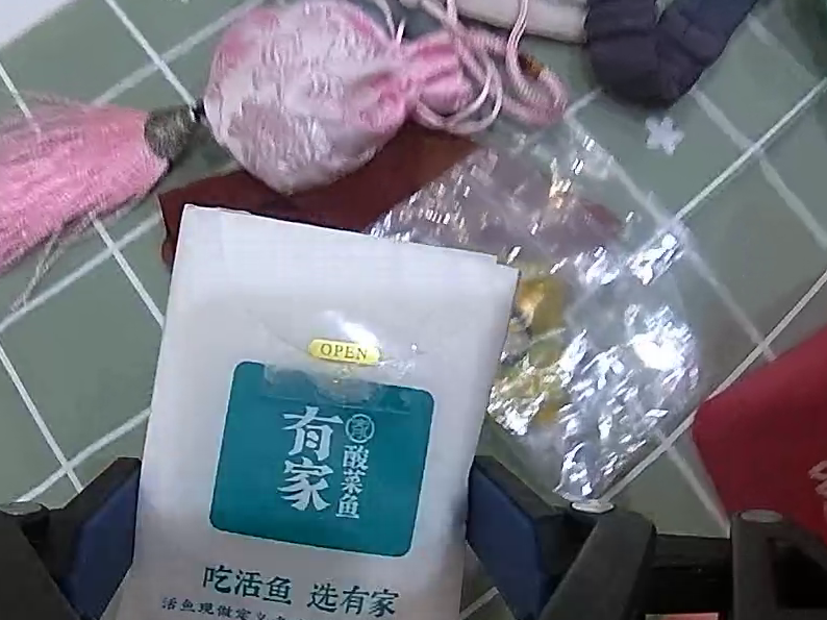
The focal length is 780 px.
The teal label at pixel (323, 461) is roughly 0.037 m across.
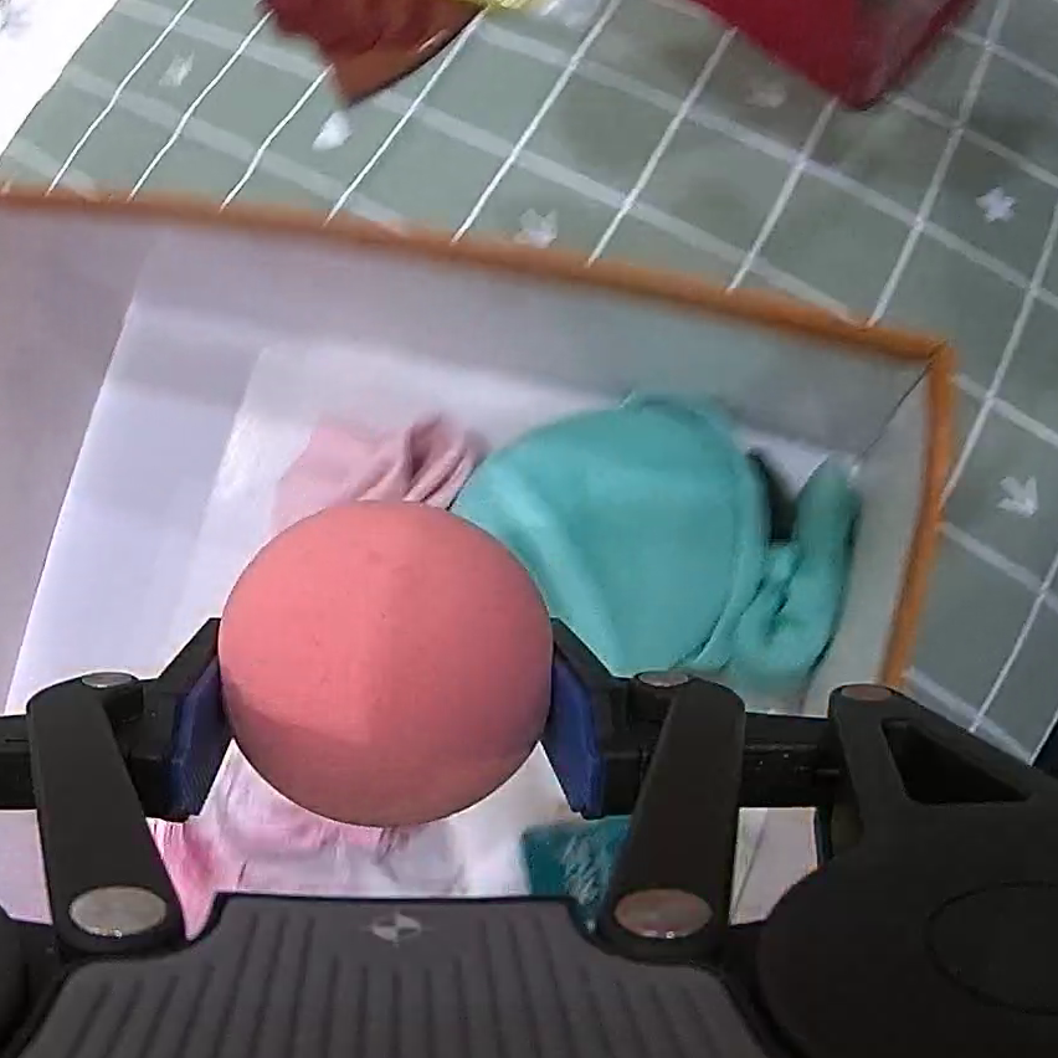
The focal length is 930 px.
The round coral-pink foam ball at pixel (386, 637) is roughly 0.046 m across.
